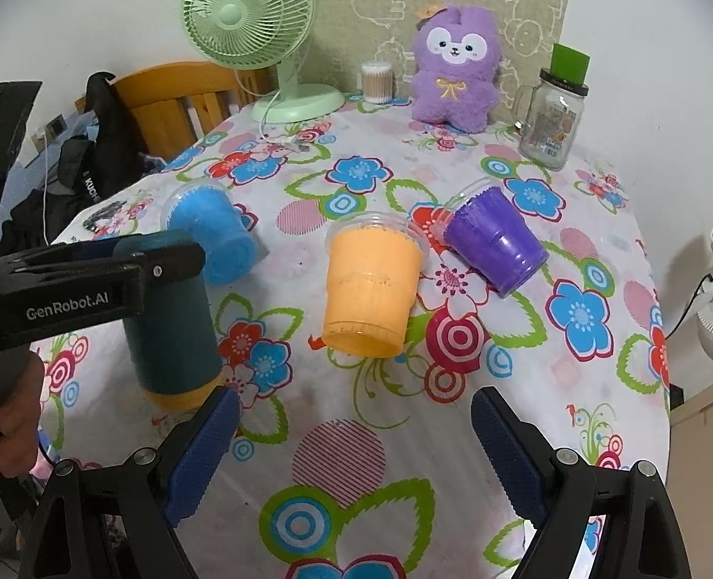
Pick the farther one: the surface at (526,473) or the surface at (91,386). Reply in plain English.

The surface at (91,386).

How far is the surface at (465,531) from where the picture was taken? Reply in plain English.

The depth is 5.8 inches.

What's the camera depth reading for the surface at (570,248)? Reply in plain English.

Approximately 11.2 inches.

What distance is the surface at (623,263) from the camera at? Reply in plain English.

The surface at (623,263) sits about 10.7 inches away.

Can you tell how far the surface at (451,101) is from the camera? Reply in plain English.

About 15.8 inches.

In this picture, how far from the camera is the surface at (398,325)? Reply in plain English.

Its depth is about 7.5 inches.

